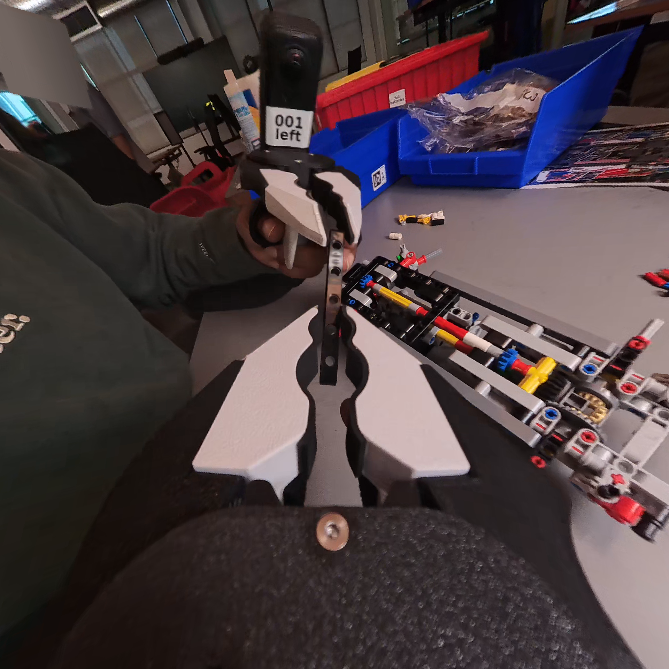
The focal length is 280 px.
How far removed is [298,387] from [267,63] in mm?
246

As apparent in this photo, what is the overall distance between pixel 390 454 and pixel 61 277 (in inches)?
12.70

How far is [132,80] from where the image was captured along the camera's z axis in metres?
4.754

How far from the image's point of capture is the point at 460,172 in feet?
1.366

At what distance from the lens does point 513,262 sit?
0.290 metres

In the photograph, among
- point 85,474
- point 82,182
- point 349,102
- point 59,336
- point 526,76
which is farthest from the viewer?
point 82,182

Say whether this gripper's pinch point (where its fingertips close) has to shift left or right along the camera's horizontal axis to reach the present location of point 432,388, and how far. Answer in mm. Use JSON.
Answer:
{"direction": "right", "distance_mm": 30}

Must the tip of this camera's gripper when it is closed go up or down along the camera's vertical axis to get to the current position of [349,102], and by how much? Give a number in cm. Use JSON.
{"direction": "up", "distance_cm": 54.7}

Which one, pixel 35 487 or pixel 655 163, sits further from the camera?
pixel 655 163

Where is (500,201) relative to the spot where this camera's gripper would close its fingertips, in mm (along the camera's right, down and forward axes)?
(226, -167, 230)

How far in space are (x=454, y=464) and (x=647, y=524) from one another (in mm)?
126

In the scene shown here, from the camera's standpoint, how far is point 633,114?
446mm

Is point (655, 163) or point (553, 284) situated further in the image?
point (655, 163)

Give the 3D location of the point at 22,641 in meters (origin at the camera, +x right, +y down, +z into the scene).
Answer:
(-0.156, 0.154, 0.141)

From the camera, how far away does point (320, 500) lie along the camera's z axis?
186 millimetres

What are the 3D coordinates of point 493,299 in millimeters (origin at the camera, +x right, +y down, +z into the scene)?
(107, -24, 189)

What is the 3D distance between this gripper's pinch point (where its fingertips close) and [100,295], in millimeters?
259

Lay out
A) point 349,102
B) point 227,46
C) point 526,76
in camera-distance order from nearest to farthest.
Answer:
1. point 526,76
2. point 349,102
3. point 227,46

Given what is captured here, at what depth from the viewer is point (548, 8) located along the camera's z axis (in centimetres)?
368.0

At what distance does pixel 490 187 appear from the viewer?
1.369 ft

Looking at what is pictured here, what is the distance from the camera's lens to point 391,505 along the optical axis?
0.056 m

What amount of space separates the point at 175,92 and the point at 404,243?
575.4cm

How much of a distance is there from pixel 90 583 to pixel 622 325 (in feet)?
0.995

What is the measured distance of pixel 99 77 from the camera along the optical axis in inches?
183.12

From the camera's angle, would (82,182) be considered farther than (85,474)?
Yes

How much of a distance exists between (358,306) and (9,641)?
26.8 centimetres

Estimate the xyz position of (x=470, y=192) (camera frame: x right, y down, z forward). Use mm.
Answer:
(206, -215, 425)
